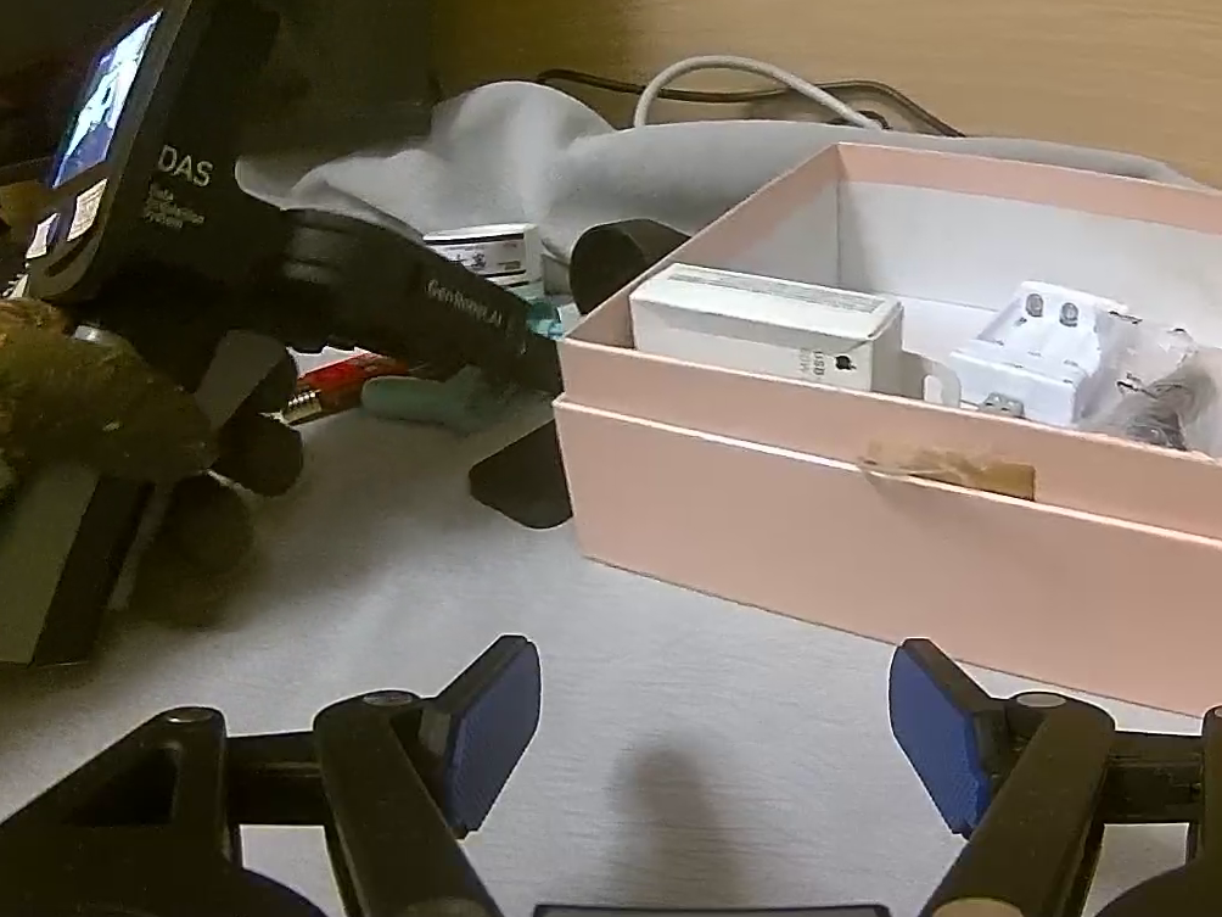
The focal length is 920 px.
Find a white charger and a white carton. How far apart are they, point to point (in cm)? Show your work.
White charger: pixel (1035, 350), depth ≈ 31.9 cm
White carton: pixel (766, 335), depth ≈ 22.5 cm
Gap across the image ≈ 10.5 cm
Depth gap = 31.9 − 22.5 = 9.4 cm
Total distance = √(gap across the image² + depth gap²) = √(10.5² + 9.4²) = 14.1 cm
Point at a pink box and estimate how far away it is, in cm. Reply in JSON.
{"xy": [965, 520], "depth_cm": 19.3}
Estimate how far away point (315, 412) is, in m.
0.342
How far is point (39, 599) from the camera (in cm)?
18.8
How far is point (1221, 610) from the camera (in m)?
0.173
